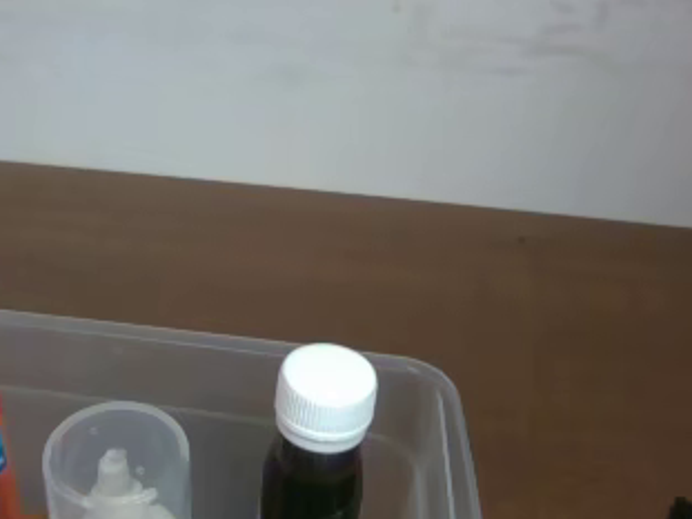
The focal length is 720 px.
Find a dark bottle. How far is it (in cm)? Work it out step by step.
Position in the image: (312, 491)
Endpoints: (260, 493), (359, 506)
Size in the image = √((359 - 260)² + (506 - 493)²) = 100 px
Physical size ≈ 3.3 cm
Distance = focal length · physical size / size in the image = 720 · 3.3 / 100 = 23.8 cm
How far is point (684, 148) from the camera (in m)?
0.576
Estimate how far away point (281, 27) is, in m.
0.577
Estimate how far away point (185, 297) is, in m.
0.481
